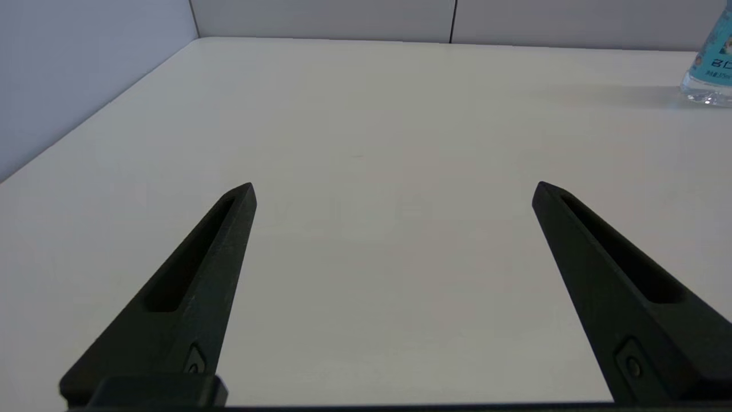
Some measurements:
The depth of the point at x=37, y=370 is 18.0 cm.
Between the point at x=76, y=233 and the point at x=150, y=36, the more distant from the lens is the point at x=150, y=36.
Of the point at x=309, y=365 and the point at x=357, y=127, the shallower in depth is the point at x=309, y=365.
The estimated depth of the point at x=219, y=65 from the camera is 49.4 cm.
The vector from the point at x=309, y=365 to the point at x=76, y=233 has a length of 19.5 cm.
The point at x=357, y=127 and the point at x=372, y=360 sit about 24.3 cm from each other.
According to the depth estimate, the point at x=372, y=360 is 18.6 cm from the camera.
